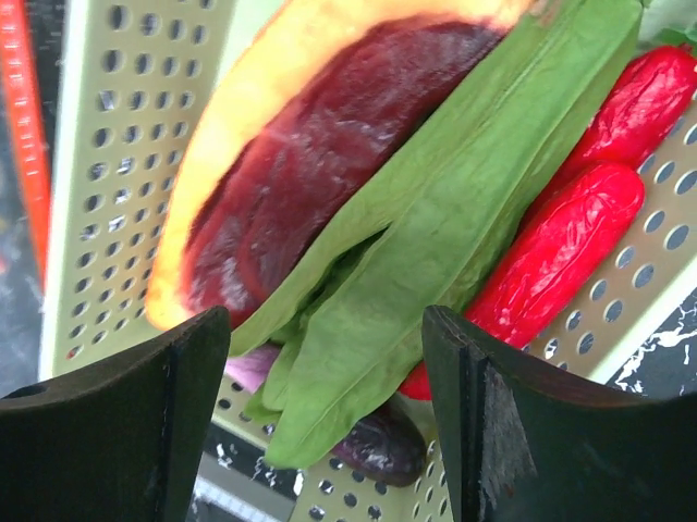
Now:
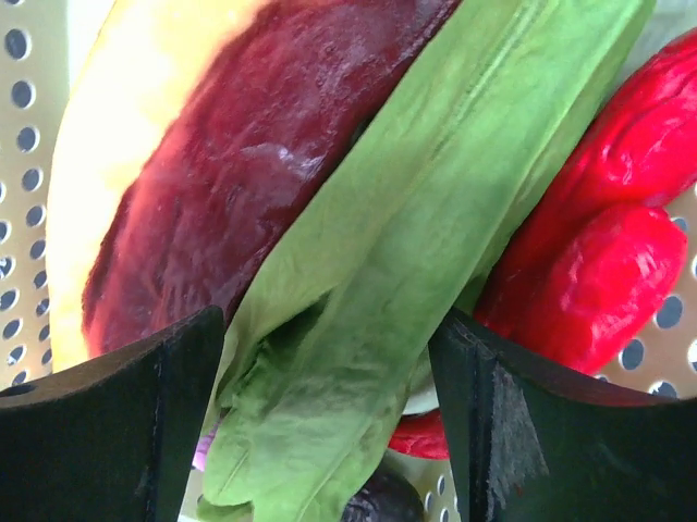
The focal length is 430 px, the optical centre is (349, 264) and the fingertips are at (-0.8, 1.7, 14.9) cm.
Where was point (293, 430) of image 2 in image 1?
[341, 330]
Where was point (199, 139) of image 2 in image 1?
[308, 112]
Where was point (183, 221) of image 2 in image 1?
[282, 171]
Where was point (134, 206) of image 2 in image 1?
[249, 155]
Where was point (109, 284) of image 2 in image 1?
[213, 216]
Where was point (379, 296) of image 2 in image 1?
[427, 228]
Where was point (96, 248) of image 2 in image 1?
[213, 184]
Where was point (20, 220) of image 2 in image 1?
[164, 156]
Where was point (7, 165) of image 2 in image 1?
[168, 115]
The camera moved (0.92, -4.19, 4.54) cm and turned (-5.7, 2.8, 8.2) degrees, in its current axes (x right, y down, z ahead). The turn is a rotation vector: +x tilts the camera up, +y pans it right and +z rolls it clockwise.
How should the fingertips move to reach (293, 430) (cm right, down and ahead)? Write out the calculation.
In image 1: (341, 330)
Lens distortion: small
Without the rotation = (341, 330) rotated by (5.7, -2.8, -8.2) degrees = (327, 289)
Shift in y = 289 - 430 = -141 px
Pixels from centre = 289 - 264 = 25 px
Depth = (focal length * move down - pixels from centre * move ahead) / shift = (430 * (-4.19) - 25 * 4.54) / (-141) = (-1801.7 - 113.5) / (-141) = -1915.2 / (-141) = 13.6 cm
Right of the camera = (x - centre x) * depth / focal length = (293 - 349) * 13.6 / 430 = -1.8 cm
Down from the camera = (y - centre y) * depth / focal length = (430 - 264) * 13.6 / 430 = 5.3 cm
From the fingertips = (right, down, depth) - fingertips = (-1.8, 5.3, 13.6) - (-0.8, 1.7, 14.9) = (-1.0, 3.6, -1.3) cm
Between the fingers? maybe
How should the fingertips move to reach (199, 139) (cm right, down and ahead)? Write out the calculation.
In image 1: (308, 112)
Lens distortion: small
Without the rotation = (308, 112) rotated by (5.7, -2.8, -8.2) degrees = (259, 70)
Shift in y = 70 - 139 = -69 px
Pixels from centre = 70 - 264 = -194 px
Depth = (focal length * move down - pixels from centre * move ahead) / shift = (430 * (-4.19) - (-194) * 4.54) / (-69) = (-1801.7 - (-880.76)) / (-69) = -920.94 / (-69) = 13.3 cm
Right of the camera = (x - centre x) * depth / focal length = (199 - 349) * 13.3 / 430 = -4.6 cm
Down from the camera = (y - centre y) * depth / focal length = (139 - 264) * 13.3 / 430 = -3.9 cm
From the fingertips = (right, down, depth) - fingertips = (-4.6, -3.9, 13.3) - (-0.8, 1.7, 14.9) = (-3.8, -5.6, -1.6) cm
Between the fingers? no
